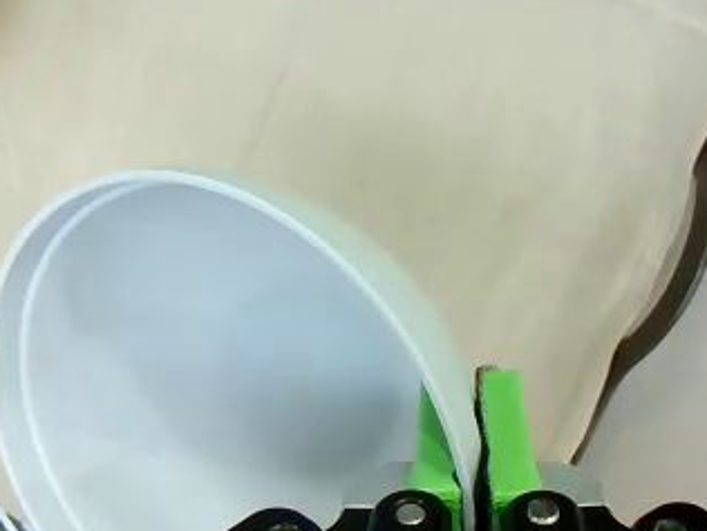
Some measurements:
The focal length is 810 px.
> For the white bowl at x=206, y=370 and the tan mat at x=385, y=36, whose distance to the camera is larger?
The tan mat.
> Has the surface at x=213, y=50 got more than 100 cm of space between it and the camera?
No.
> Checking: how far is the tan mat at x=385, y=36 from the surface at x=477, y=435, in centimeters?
27.9 cm.
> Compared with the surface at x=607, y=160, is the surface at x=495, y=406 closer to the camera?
Yes.
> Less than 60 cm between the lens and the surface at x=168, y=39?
Yes.
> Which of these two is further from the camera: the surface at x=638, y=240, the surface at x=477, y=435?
The surface at x=638, y=240.
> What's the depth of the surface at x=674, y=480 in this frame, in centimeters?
37.8 cm.
